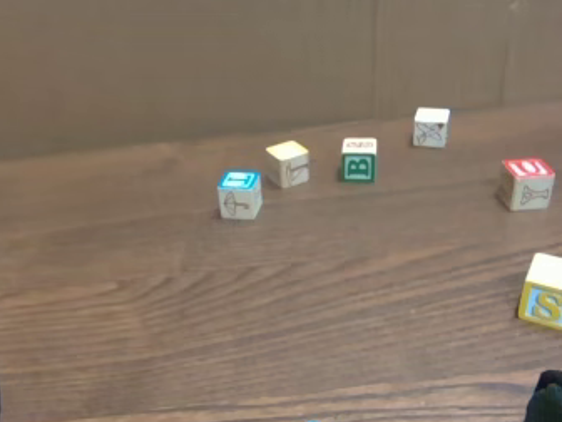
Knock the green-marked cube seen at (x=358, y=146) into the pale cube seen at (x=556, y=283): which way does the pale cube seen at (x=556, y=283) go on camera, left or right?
Right
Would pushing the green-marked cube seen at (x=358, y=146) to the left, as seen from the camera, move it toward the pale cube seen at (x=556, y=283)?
No
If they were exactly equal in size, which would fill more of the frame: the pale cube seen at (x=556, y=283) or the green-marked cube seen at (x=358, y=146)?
The pale cube
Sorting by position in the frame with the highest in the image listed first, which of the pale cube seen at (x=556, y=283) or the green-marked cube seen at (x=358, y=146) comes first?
The green-marked cube
